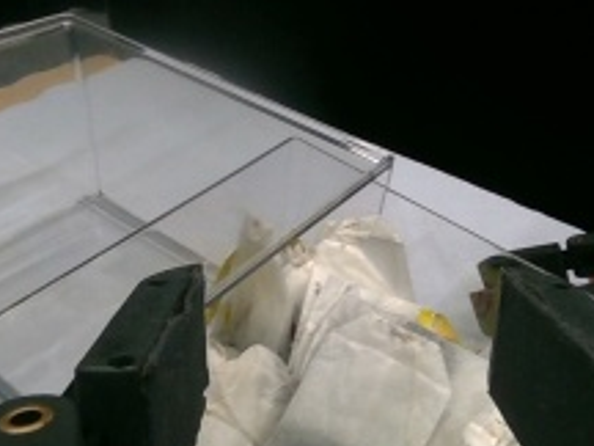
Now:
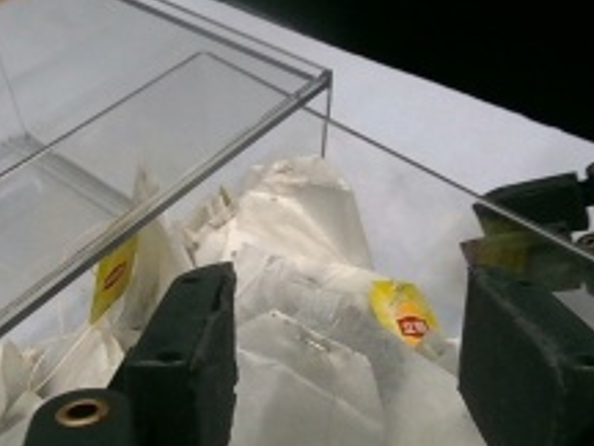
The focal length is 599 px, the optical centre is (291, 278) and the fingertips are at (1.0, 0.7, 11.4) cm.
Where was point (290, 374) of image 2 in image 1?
[382, 356]
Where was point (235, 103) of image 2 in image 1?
[322, 176]
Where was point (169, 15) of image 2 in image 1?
[258, 105]
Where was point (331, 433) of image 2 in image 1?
[412, 395]
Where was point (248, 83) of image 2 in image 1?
[332, 163]
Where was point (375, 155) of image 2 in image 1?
[420, 221]
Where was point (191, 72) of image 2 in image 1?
[286, 152]
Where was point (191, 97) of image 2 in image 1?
[287, 170]
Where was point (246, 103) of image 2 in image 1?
[332, 176]
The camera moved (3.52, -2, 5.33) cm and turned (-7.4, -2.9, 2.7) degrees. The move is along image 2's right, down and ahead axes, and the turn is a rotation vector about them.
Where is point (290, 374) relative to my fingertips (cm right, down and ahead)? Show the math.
Same point in image 1: (382, 356)
Lens distortion: small
With the camera's turn undone = (382, 356) rotated by (7.4, 2.9, -2.7) degrees = (414, 273)
Disparity in x = 414 - 290 = 124 px
Pixels from centre = 414 - 291 = 123 px
Depth = (focal length * move right - pixels from centre * move ahead) / disparity = (599 * 3.52 - 123 * 5.33) / 124 = (2108.48 - 655.59) / 124 = 1452.89 / 124 = 11.7 cm
Right of the camera = (x - centre x) * depth / focal length = (290 - 291) * 11.7 / 599 = 0.0 cm
Down from the camera = (y - centre y) * depth / focal length = (374 - 278) * 11.7 / 599 = 1.9 cm
Offset = (right, down, depth) - fingertips = (0.0, 1.9, 11.7) - (1.0, 0.7, 11.4) = (-1.0, 1.2, 0.3) cm
Between the fingers? maybe
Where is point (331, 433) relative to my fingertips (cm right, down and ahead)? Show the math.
Same point in image 1: (412, 395)
Lens distortion: small
With the camera's turn undone = (412, 395) rotated by (7.4, 2.9, -2.7) degrees = (445, 311)
Disparity in y = 311 - 433 = -122 px
Pixels from centre = 311 - 278 = 33 px
Depth = (focal length * move down - pixels from centre * move ahead) / disparity = (599 * (-2) - 33 * 5.33) / (-122) = (-1198 - 175.89) / (-122) = -1373.89 / (-122) = 11.3 cm
Right of the camera = (x - centre x) * depth / focal length = (331 - 291) * 11.3 / 599 = 0.8 cm
Down from the camera = (y - centre y) * depth / focal length = (433 - 278) * 11.3 / 599 = 2.9 cm
Offset = (right, down, depth) - fingertips = (0.8, 2.9, 11.3) - (1.0, 0.7, 11.4) = (-0.2, 2.2, -0.1) cm
Between the fingers? no
